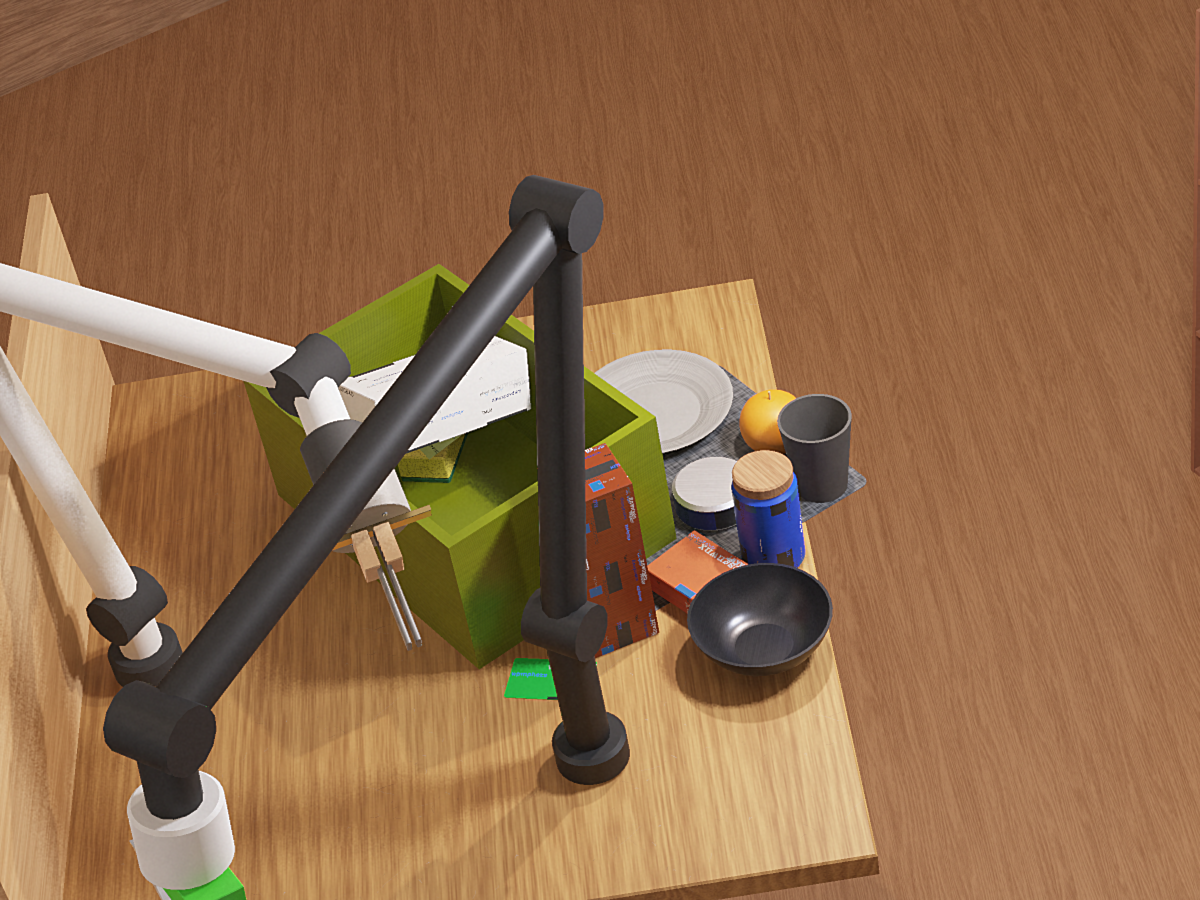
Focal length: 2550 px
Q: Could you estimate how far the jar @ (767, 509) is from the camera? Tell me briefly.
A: Seen from the camera, the jar @ (767, 509) lies at a depth of 2.54 m.
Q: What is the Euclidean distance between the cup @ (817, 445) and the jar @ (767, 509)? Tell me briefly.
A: The direct distance between the cup @ (817, 445) and the jar @ (767, 509) works out to 0.11 m.
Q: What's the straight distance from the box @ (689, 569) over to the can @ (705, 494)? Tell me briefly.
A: The box @ (689, 569) and the can @ (705, 494) sit about 0.11 m from each other.
